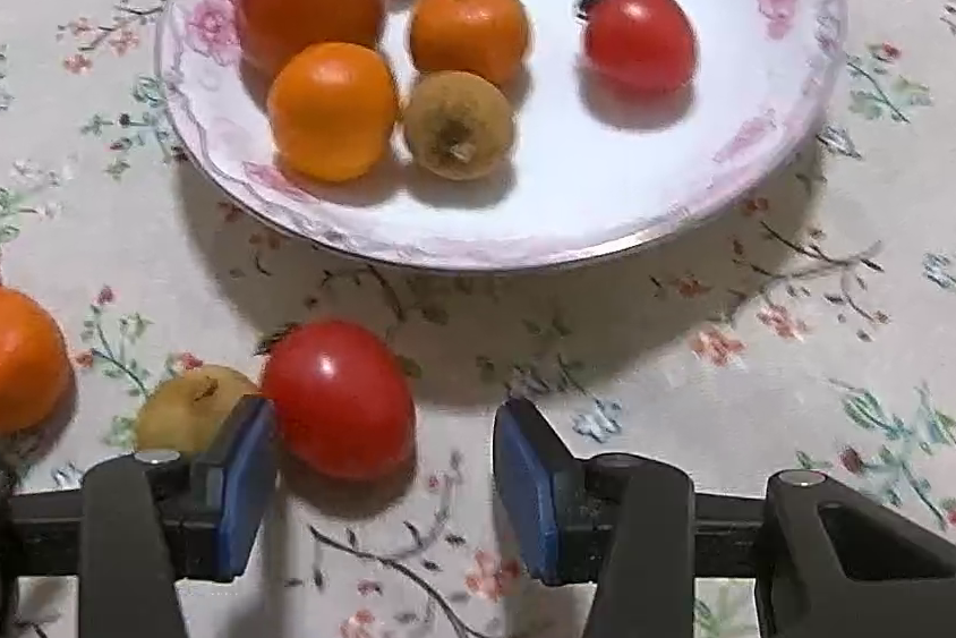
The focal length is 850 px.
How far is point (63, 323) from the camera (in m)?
0.210
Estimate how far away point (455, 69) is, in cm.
20.7
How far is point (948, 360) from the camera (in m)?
0.159
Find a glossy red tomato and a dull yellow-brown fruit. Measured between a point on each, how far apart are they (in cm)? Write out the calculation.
Glossy red tomato: at (636, 31), depth ≈ 19.6 cm
Dull yellow-brown fruit: at (453, 124), depth ≈ 18.8 cm
Gap in the image plane ≈ 5.2 cm
Depth gap = 19.6 - 18.8 = 0.8 cm
Total distance = sqrt(gap in the image plane^2 + depth gap^2) = sqrt(5.2^2 + 0.8^2) = 5.3 cm
